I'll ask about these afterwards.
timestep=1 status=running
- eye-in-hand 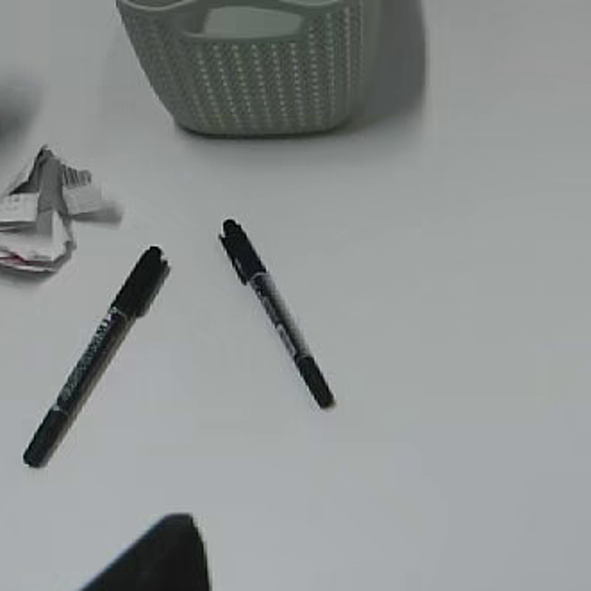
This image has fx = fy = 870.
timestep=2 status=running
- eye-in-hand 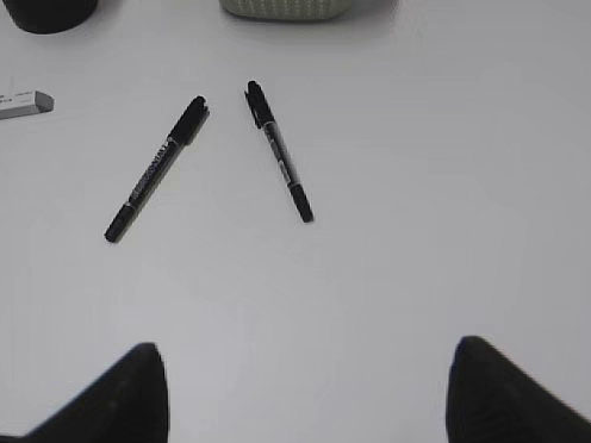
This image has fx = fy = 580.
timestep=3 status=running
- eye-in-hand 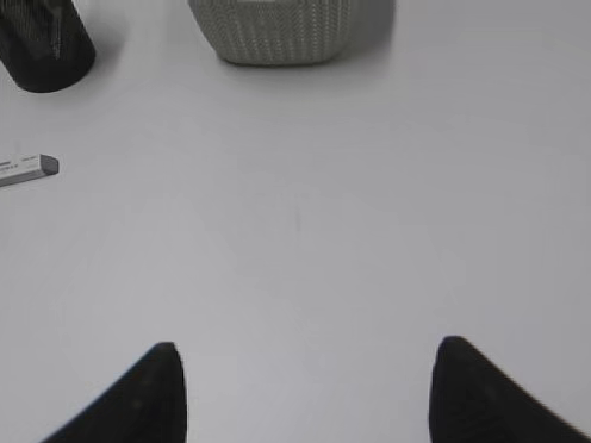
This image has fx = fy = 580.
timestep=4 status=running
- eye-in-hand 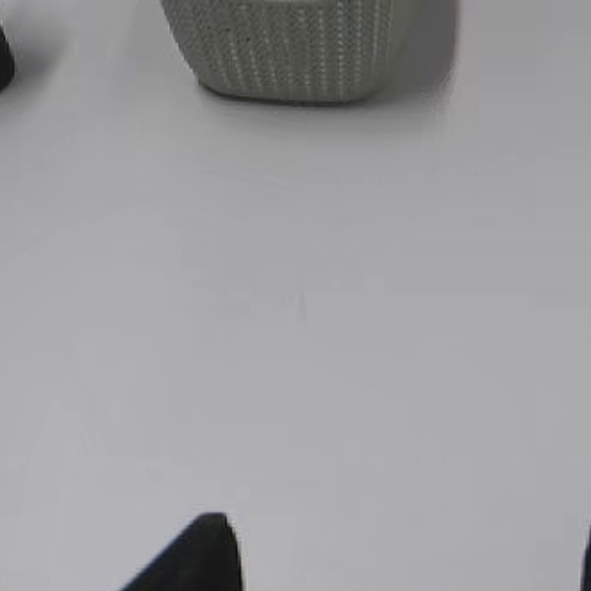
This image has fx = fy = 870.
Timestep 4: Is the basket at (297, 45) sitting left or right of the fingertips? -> left
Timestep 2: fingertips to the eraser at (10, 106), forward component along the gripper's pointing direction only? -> 36.2 centimeters
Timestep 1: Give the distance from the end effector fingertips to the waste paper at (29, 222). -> 41.6 centimeters
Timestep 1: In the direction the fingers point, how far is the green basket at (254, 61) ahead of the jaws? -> 41.6 centimeters
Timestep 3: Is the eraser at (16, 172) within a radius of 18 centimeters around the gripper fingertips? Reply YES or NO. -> NO
